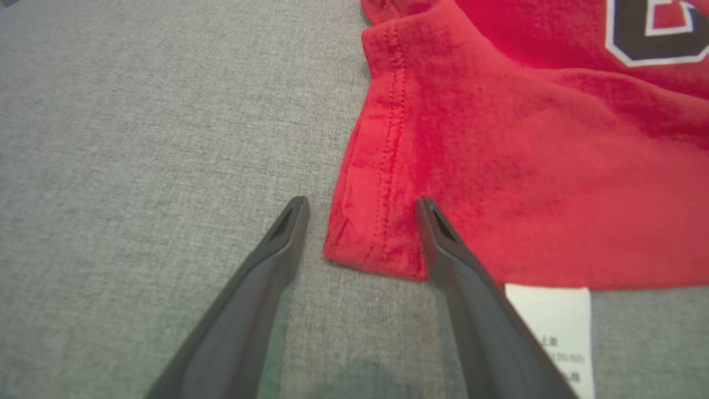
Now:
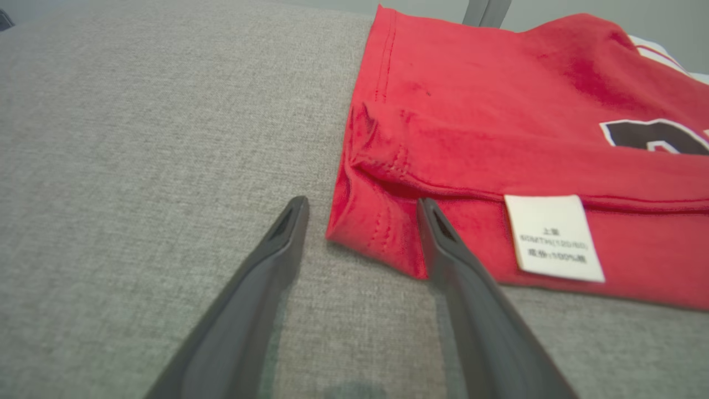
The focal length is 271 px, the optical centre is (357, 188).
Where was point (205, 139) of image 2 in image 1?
[285, 21]
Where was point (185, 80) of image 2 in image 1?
out of view
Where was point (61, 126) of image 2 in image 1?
[171, 14]
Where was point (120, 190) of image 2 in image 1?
[232, 48]
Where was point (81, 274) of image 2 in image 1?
[219, 90]
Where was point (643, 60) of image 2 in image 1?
out of view
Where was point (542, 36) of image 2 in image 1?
out of view
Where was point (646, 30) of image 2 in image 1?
out of view
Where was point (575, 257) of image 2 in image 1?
moved
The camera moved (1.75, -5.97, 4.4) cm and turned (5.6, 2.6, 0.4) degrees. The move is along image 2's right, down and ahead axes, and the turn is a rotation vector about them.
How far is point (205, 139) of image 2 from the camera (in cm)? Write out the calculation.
In image 1: (285, 21)
Lens distortion: small
Corrected for the turn = (285, 21) rotated by (-5.6, -2.6, -0.4) degrees = (275, 54)
Parallax in y = 54 − 139 = -85 px
Pixels from centre = 54 − 188 = -134 px
Depth = (focal length × move down − pixels from centre × move ahead) ÷ parallax = (271 × (-5.97) − (-134) × 4.4) ÷ (-85) = (-1617.87 − (-589.6)) ÷ (-85) = -1028.27 ÷ (-85) = 12.1 cm
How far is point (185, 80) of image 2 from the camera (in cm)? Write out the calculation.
In image 1: out of view, so can't triangulate
Depth ≈ 14.5 cm
